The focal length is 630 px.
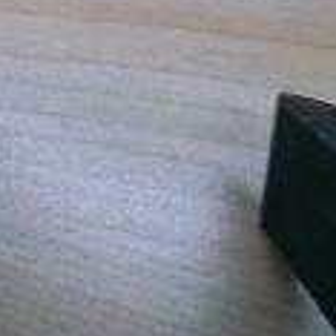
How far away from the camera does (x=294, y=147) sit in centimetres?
9.1

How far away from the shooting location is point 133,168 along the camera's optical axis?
0.372 ft

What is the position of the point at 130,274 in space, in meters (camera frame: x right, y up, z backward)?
(-0.007, -0.017, -0.105)

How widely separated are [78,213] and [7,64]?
1.33 inches

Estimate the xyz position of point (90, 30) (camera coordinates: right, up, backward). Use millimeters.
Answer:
(-16, 28, -125)

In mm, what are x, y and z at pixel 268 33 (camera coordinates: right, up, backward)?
(20, 28, -132)

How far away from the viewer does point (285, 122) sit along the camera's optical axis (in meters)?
0.093

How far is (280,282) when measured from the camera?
4.32 inches

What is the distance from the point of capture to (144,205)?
0.364 feet

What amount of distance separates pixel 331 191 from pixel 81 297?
0.141 ft

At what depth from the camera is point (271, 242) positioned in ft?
0.367

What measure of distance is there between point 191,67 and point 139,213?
0.033m

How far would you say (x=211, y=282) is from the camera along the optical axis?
10.8cm

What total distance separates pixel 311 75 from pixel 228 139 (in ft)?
0.076

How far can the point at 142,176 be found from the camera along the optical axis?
0.113 m

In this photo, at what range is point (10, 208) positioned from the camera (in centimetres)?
10.6
